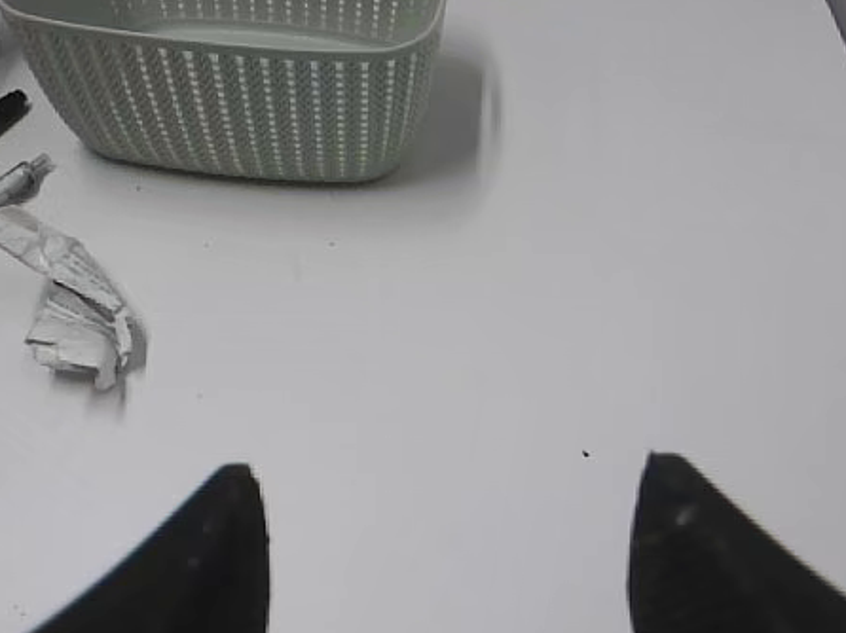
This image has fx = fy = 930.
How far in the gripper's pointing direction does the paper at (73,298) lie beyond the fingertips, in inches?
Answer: Along the tool axis, the paper at (73,298) sits beyond the tool tip by 11.5 inches.
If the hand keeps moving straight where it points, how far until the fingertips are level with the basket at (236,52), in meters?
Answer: The remaining forward travel before the fingers are even with the basket at (236,52) is 0.322 meters.
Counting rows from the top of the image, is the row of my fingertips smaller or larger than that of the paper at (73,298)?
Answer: The row number is larger for the fingertips.
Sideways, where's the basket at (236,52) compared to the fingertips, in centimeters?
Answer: Centering the tool tip on the basket at (236,52) calls for a sideways translation of 8.9 centimeters left.
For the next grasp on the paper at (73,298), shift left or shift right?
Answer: In the photo, the paper at (73,298) is found to the left of the gripper.
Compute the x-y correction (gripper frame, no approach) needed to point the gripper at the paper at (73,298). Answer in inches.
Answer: The in-plane displacement from the gripper axis to the paper at (73,298) amounts to 6.5 inches left and 3.3 inches down.
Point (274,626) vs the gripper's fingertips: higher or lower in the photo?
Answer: In the photo, point (274,626) appears lower than the gripper's fingertips.
